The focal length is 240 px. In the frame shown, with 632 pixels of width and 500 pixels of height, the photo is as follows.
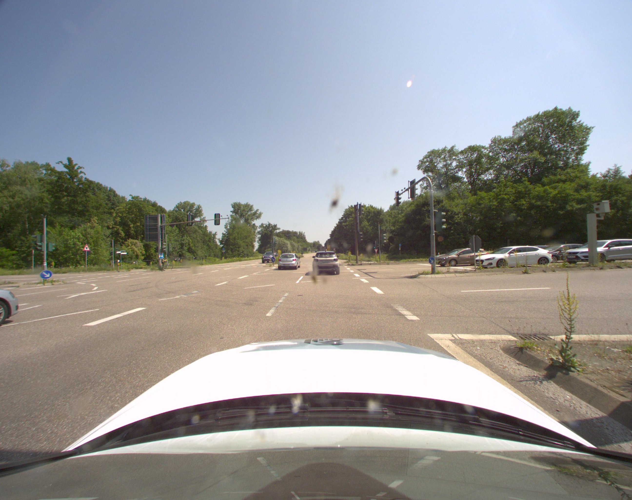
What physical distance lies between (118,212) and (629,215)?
96.0 m

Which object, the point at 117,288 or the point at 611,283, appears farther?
the point at 117,288

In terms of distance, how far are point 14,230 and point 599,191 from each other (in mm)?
95876

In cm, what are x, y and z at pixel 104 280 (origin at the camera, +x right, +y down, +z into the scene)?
(-1706, 247, 1868)

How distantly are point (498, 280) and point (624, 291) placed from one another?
3390 mm

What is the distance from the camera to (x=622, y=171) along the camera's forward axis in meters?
33.1

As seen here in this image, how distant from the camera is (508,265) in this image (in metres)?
14.1

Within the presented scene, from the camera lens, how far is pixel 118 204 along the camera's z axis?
2384 inches

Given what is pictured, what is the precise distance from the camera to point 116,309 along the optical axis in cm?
656

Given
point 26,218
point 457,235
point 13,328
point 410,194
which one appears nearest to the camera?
point 13,328

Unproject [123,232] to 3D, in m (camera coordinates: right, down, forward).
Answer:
(-57.55, -4.69, 69.29)

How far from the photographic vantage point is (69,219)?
153ft

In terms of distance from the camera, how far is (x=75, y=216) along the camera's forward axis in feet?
155

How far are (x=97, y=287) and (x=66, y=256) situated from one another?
34207mm

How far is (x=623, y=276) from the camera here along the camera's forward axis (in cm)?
968

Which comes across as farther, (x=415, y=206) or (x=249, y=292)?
(x=415, y=206)

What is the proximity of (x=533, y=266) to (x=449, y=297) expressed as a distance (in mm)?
10864

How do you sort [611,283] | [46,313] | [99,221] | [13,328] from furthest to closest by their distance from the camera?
1. [99,221]
2. [611,283]
3. [46,313]
4. [13,328]

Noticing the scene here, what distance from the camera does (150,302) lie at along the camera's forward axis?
297 inches

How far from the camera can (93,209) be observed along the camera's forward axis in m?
49.8

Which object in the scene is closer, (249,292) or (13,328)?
(13,328)

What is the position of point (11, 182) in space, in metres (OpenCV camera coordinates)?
(-59.54, -12.51, 45.55)

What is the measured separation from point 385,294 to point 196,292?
23.8 feet
